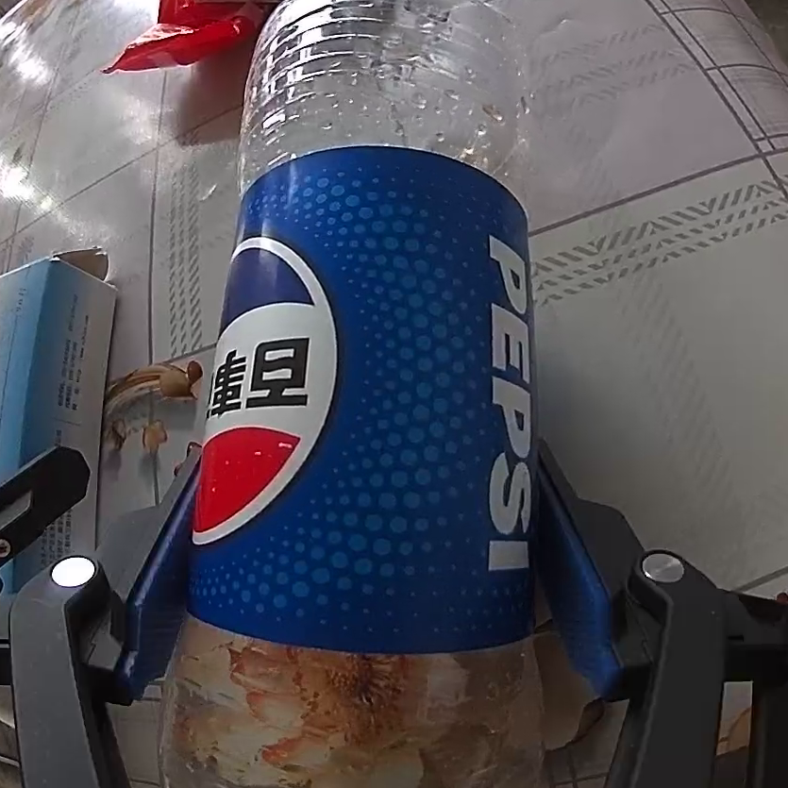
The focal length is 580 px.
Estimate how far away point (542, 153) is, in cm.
15.5
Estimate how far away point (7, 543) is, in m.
0.12
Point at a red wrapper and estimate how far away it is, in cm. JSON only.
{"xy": [192, 28], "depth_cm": 21.3}
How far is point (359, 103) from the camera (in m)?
0.12
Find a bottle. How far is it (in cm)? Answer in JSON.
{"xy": [340, 621], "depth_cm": 7.1}
